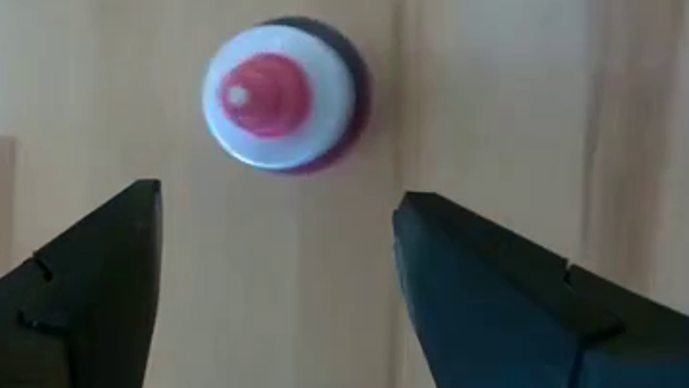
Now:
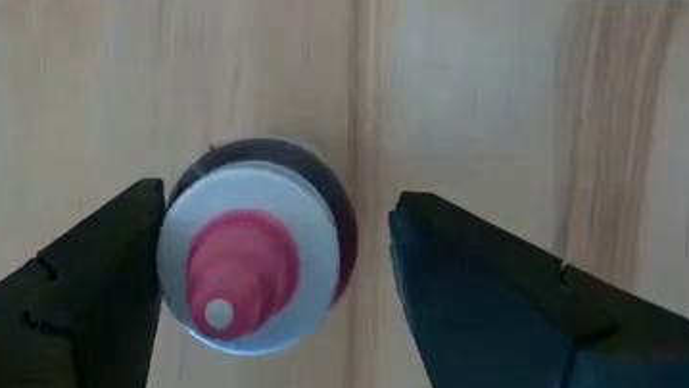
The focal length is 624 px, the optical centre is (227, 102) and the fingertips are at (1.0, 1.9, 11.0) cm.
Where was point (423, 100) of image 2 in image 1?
[462, 10]
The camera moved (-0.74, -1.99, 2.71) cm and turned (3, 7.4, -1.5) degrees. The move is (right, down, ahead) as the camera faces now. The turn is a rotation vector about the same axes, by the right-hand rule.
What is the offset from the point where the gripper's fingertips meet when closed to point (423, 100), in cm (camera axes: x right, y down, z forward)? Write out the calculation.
Same point in image 1: (462, 10)
Lens distortion: small
With the camera's turn undone = (462, 10) rotated by (-3, -7.4, 1.5) degrees = (374, 51)
Disparity in x = 374 − 423 = -49 px
Pixels from centre = 374 − 227 = 147 px
Depth = (focal length × move right − pixels from centre × move ahead) / disparity = (624 × (-0.74) − 147 × 2.71) / (-49) = (-461.76 − 398.37) / (-49) = -860.13 / (-49) = 17.6 cm
Right of the camera = (x − centre x) × depth / focal length = (423 − 227) × 17.6 / 624 = 5.5 cm
Down from the camera = (y − centre y) × depth / focal length = (100 − 102) × 17.6 / 624 = -0.1 cm
From the fingertips = (right, down, depth) − fingertips = (5.5, -0.1, 17.6) − (1.0, 1.9, 11.0) = (4.5, -2.0, 6.6) cm
Is that point where the fingertips would close? no
